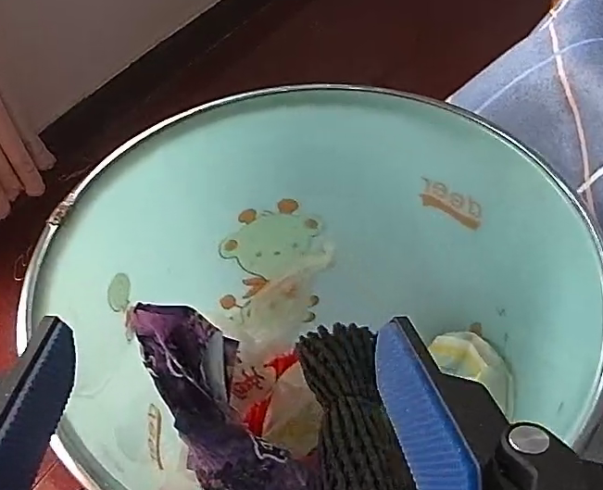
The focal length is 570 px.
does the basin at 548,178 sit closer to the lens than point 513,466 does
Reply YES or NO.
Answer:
NO.
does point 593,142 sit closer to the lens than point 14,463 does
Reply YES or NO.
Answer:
NO.
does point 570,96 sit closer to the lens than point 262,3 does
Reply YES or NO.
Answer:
YES.
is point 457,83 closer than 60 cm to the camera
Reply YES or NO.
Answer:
NO.
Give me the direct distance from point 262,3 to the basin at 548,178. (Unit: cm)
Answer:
Approximately 156.4 cm.
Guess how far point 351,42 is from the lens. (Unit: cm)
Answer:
Approximately 146.7 cm.
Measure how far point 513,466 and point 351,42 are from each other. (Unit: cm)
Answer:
Approximately 150.8 cm.
